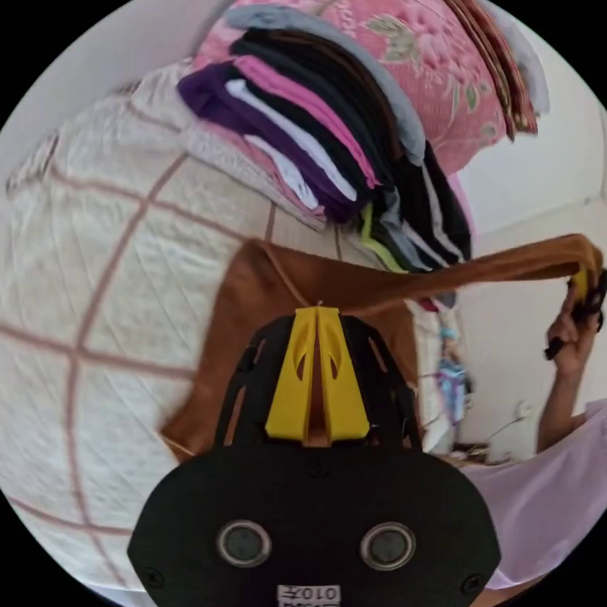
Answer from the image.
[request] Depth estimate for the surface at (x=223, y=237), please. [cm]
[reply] About 31.8 cm
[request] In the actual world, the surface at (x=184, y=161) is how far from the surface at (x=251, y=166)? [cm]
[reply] About 13.7 cm
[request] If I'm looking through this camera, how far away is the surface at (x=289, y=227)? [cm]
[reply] About 44.1 cm
